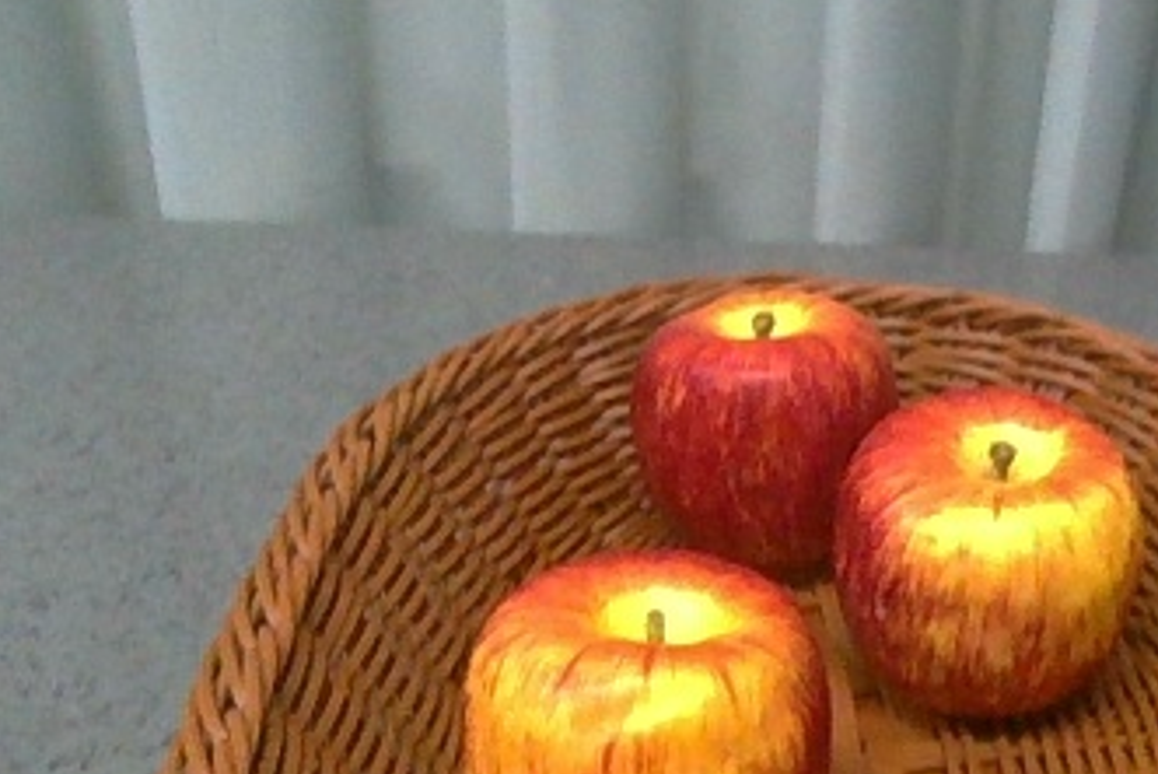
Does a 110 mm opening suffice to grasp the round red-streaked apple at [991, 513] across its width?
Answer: yes
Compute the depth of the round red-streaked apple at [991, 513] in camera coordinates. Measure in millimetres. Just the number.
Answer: 298
